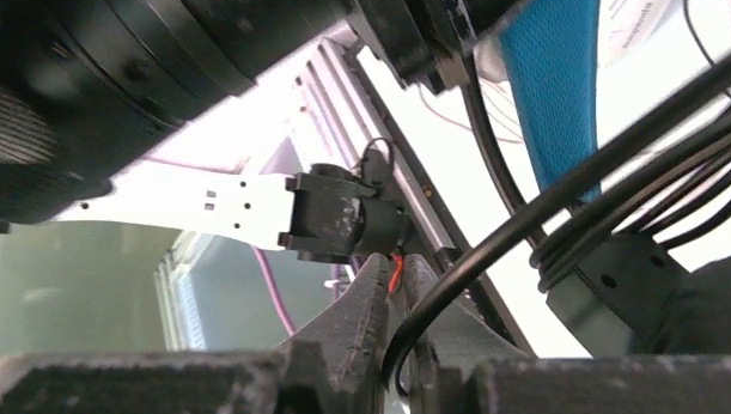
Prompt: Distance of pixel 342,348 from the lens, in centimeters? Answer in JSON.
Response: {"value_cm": 8.1}

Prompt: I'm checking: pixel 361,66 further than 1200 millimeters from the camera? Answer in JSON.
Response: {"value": false}

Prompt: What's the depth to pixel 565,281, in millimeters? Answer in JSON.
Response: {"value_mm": 145}

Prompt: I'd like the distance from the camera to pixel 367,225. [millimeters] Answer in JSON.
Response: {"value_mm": 504}

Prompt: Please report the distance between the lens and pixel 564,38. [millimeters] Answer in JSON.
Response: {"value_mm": 156}

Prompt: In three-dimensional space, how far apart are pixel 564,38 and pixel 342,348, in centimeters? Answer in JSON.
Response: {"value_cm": 12.4}

